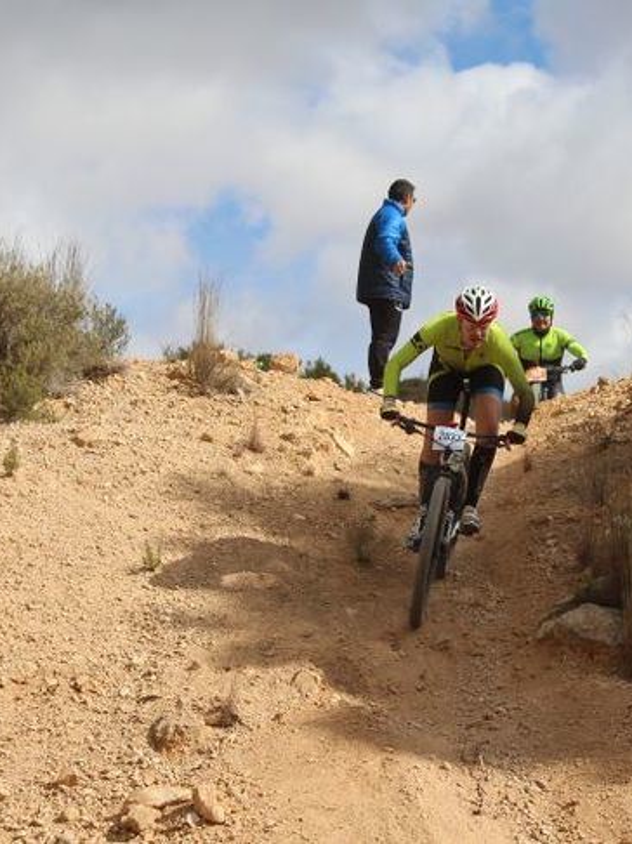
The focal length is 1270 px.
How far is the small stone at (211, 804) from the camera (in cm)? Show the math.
Edge pixels: (197, 785), (217, 825)
Actual span ≈ 18.8 cm
Span in pixels = √((217 − 197)² + (825 − 785)²) = 45 px
Depth = focal length × actual span / span in pixels = 1270 × 18.8 / 45 = 530.6 cm
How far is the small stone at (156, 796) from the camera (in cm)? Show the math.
Edge pixels: (127, 799), (191, 799)
Actual span ≈ 27.3 cm
Span in pixels = 191 − 127 = 64 px
Depth = focal length × actual span / span in pixels = 1270 × 27.3 / 64 = 541.7 cm
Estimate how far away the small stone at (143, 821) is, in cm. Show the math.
Edge pixels: (120, 818), (158, 818)
Actual span ≈ 15.9 cm
Span in pixels = 158 − 120 = 38 px
Depth = focal length × actual span / span in pixels = 1270 × 15.9 / 38 = 531.4 cm
